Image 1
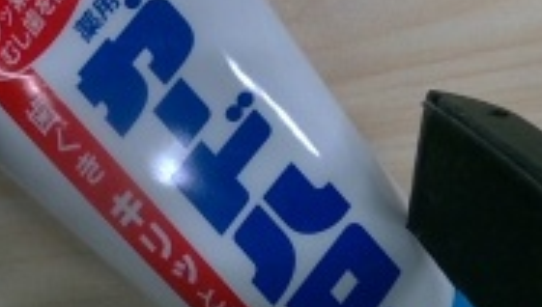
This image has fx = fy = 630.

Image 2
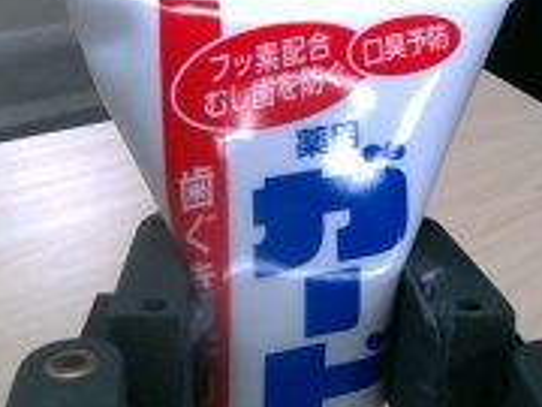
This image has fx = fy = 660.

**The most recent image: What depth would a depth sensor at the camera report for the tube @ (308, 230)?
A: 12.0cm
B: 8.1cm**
B

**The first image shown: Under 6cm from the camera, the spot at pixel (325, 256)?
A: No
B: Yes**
A

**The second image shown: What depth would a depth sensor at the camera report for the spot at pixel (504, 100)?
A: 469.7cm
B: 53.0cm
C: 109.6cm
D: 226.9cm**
B

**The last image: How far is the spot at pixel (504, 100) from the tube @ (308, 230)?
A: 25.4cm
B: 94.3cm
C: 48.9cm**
C

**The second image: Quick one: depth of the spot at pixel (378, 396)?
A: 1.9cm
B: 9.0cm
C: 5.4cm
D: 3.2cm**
B

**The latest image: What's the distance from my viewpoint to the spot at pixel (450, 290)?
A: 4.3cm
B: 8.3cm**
B

